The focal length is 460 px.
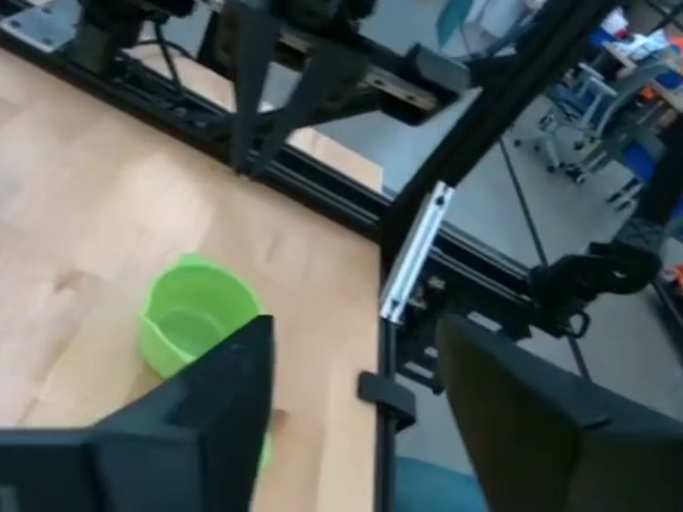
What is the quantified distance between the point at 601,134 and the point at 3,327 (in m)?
4.551

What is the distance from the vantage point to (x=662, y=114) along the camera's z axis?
3.684 meters

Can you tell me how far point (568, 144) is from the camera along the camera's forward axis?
4.289 m

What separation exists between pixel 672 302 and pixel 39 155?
393.9 cm

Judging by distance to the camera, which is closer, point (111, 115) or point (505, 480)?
point (505, 480)

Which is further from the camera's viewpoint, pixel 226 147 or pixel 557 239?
pixel 557 239

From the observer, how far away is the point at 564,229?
3.392m

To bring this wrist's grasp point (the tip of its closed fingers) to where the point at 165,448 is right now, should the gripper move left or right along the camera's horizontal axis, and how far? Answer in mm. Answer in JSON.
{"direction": "left", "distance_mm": 22}

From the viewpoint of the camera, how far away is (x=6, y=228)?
0.314 m

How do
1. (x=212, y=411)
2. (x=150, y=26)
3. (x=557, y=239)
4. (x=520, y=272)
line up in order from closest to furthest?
(x=212, y=411)
(x=150, y=26)
(x=520, y=272)
(x=557, y=239)

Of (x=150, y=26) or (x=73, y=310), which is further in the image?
(x=150, y=26)

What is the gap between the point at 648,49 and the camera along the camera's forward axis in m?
3.898

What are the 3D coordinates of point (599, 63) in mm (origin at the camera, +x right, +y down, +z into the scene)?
(2217, -1661, 4111)

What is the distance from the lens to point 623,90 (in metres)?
3.807

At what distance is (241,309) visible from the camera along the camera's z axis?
34.3cm

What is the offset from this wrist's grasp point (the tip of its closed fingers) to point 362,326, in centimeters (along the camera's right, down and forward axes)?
(1.6, 4.8, 34.1)

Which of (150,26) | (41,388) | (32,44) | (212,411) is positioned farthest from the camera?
(150,26)

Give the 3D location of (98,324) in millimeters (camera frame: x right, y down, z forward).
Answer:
(-167, 48, 306)

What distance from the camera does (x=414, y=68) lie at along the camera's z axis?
0.799ft

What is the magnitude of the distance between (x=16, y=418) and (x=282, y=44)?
253mm

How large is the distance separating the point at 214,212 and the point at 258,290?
0.311ft

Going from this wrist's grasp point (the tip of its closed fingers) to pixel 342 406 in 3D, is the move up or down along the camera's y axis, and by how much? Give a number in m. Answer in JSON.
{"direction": "down", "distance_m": 0.102}

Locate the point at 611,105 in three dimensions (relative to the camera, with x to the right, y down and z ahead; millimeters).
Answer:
(2167, -1211, 3854)

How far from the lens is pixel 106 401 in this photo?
27.7 cm

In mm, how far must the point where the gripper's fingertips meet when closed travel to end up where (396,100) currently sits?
192

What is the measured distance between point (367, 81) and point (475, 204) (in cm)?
289.3
